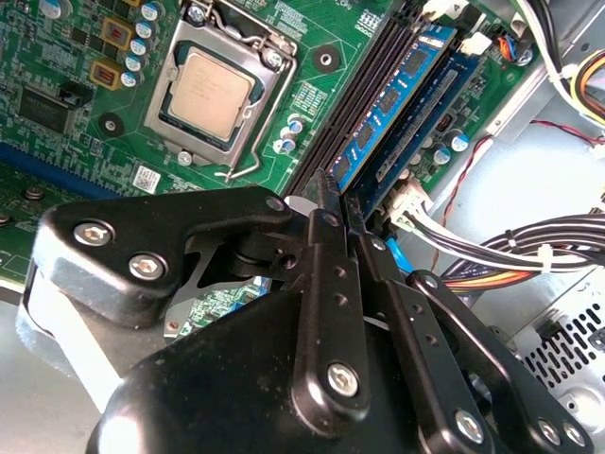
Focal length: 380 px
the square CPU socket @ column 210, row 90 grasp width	2.9 cm
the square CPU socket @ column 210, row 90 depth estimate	16.3 cm
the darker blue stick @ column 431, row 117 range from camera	14.8 cm
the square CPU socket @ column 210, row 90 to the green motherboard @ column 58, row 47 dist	6.6 cm
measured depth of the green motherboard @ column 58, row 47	15.8 cm
